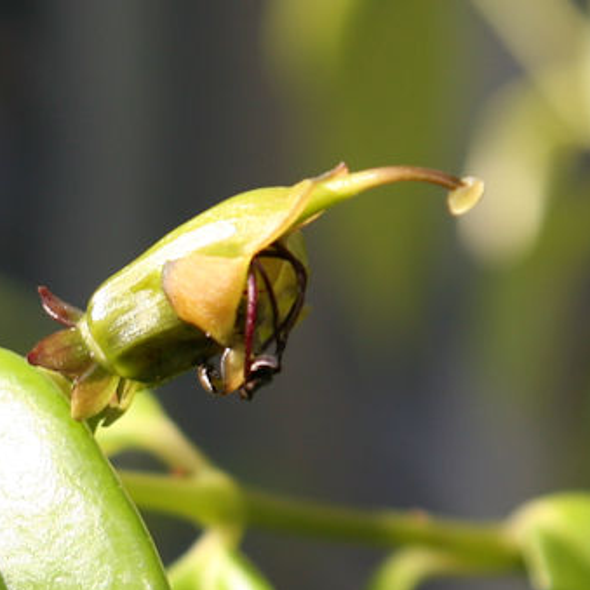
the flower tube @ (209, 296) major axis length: 25 millimetres
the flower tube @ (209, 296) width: 10 millimetres
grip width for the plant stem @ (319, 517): 2 millimetres
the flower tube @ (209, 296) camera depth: 99 millimetres
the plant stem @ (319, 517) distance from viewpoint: 125 millimetres
